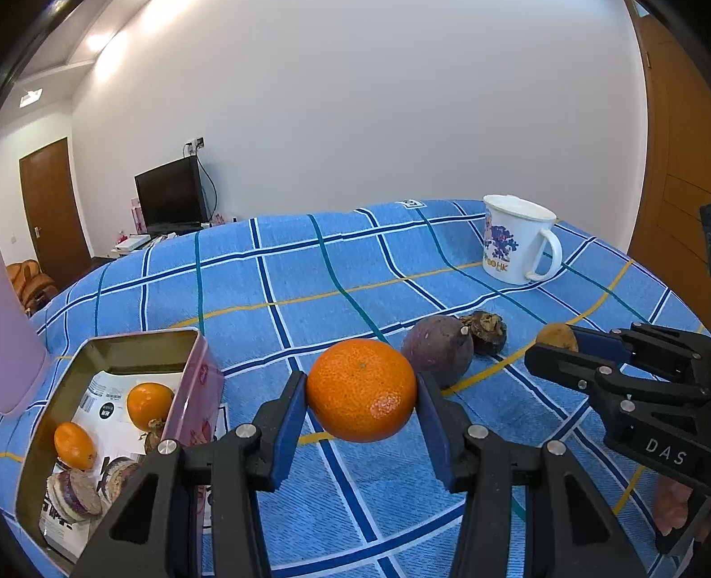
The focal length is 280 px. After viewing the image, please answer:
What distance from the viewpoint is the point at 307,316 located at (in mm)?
257

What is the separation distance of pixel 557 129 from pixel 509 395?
128.9cm

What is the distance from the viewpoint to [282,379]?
190 mm

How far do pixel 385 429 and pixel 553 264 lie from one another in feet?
0.925

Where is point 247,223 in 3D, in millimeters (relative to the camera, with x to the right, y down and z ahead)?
(-139, -86, 331)

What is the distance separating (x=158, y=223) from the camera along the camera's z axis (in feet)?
5.415

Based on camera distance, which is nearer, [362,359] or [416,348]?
[362,359]

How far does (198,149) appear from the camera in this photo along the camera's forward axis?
4.612 feet

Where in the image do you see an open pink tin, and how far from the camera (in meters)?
(202, 388), 0.152 meters

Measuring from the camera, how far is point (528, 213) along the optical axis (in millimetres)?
272

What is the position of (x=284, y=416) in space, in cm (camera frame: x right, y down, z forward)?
(-2.4, 4.2, 8.3)

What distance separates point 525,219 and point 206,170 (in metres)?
1.796

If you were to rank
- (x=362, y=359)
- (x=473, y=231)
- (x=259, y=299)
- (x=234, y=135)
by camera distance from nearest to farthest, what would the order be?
1. (x=362, y=359)
2. (x=259, y=299)
3. (x=473, y=231)
4. (x=234, y=135)

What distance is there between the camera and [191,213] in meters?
1.511

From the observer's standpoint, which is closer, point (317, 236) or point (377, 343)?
point (377, 343)

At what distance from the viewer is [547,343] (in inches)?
4.58

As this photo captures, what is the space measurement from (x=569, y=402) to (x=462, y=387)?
94 mm

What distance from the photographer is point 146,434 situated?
13.8 centimetres

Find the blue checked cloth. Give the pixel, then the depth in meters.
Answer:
[312, 276], 0.316 meters
